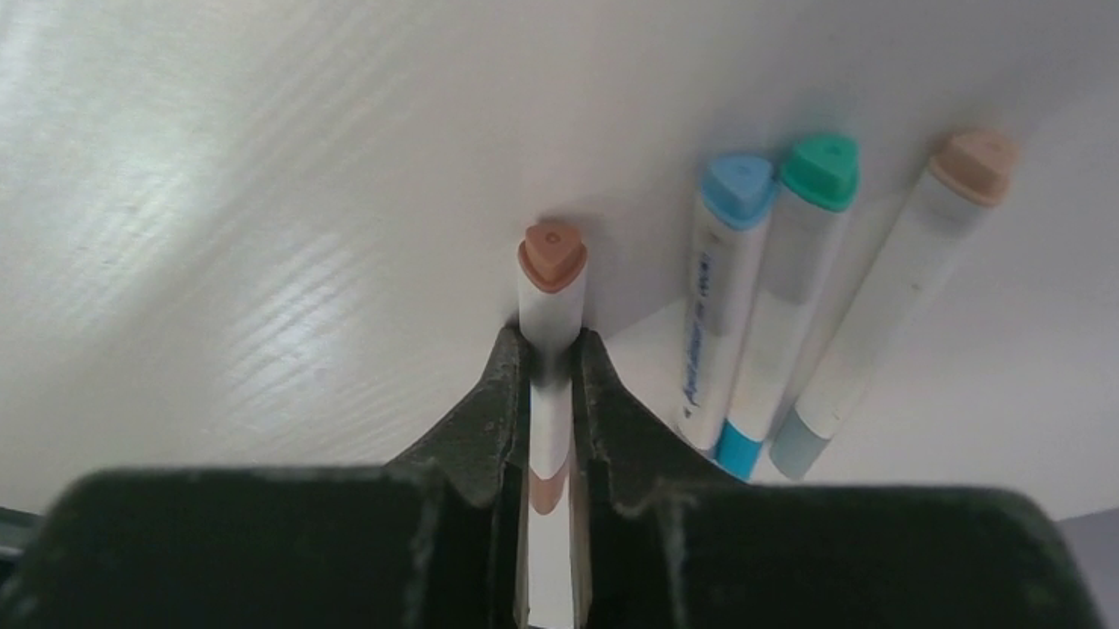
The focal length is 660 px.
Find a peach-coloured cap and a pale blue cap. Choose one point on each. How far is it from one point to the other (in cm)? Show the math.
Peach-coloured cap: pixel (972, 165), depth ≈ 10.4 cm
Pale blue cap: pixel (798, 446), depth ≈ 18.1 cm
Difference in the image plane ≈ 6.6 cm
Depth difference = 18.1 − 10.4 = 7.7 cm
Total distance = √(difference in the image plane² + depth difference²) = √(6.6² + 7.7²) = 10.1 cm
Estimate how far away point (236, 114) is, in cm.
9.9
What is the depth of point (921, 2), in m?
0.090
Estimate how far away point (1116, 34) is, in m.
0.095
